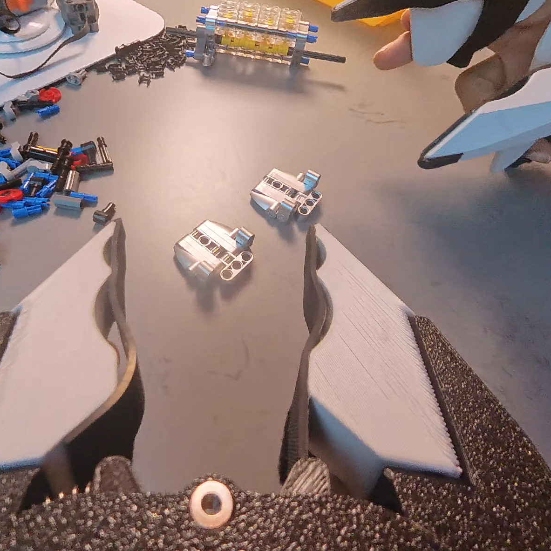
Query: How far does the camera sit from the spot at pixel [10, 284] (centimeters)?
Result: approx. 17.8 centimeters
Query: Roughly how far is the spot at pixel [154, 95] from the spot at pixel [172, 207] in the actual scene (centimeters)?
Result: approx. 11.6 centimeters
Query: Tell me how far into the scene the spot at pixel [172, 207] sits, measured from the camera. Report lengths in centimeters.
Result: approx. 22.5 centimeters
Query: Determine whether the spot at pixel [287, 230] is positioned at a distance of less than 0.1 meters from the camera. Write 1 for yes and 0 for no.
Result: 0
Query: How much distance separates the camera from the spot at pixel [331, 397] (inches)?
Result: approx. 2.9 inches
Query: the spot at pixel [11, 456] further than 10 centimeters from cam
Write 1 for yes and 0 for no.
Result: 0
